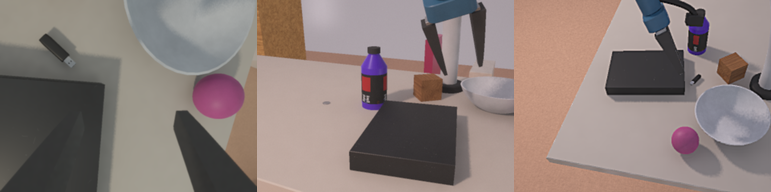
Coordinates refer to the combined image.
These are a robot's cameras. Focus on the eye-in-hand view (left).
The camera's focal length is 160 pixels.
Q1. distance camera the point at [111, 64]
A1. 219 millimeters

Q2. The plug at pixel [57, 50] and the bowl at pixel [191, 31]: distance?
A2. 190 millimeters

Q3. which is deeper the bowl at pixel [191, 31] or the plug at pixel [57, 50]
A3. the bowl

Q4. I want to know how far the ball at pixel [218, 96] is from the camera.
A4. 207 millimeters

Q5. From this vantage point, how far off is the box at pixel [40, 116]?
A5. 170 millimeters

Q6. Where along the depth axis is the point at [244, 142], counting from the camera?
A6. 1628 millimeters

